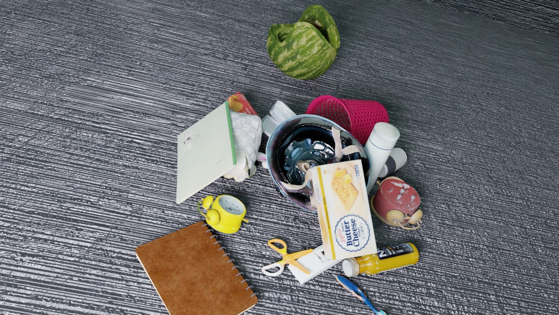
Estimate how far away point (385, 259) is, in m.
0.895
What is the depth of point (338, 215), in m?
0.856
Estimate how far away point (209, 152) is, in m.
0.998
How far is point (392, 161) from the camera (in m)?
1.173
